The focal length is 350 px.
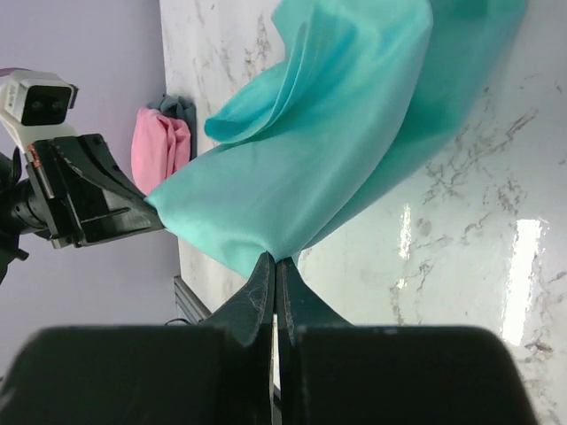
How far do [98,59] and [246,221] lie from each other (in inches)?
29.41

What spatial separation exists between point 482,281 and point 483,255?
17 millimetres

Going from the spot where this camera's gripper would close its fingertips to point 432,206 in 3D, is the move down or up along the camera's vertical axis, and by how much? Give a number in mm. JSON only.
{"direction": "up", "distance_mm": 25}

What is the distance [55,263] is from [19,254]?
46.9cm

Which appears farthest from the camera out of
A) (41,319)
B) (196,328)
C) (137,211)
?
(41,319)

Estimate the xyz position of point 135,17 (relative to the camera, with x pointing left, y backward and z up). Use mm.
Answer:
(320, -751, 430)

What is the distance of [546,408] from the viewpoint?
19.5cm

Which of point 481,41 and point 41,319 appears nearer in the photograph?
point 481,41

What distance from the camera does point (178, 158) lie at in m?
0.627

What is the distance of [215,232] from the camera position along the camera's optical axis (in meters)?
0.190

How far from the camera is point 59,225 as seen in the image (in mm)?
310

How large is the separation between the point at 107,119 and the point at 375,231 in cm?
69.9

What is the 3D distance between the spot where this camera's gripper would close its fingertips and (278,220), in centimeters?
2.3

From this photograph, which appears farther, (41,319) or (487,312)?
(41,319)

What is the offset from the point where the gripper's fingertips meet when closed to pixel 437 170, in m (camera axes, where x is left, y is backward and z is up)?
(-0.107, -0.085, 0.050)

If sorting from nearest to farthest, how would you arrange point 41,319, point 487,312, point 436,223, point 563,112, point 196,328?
point 196,328 → point 563,112 → point 487,312 → point 436,223 → point 41,319

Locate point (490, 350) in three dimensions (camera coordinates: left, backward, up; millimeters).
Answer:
(-19, -32, -13)

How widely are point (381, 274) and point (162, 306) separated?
77.5 centimetres

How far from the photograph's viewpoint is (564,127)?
0.171 metres

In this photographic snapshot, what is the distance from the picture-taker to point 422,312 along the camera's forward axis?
0.259 meters

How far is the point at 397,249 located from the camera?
272mm

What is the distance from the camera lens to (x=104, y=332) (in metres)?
0.034

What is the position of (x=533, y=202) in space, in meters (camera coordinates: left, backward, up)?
(-0.138, -0.187, 0.006)

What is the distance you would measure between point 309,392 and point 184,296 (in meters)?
0.867

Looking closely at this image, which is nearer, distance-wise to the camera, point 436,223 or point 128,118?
point 436,223

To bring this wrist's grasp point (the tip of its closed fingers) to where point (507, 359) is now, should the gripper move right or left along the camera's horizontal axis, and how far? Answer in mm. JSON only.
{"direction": "right", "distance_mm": 23}

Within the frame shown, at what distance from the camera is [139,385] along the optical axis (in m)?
0.030
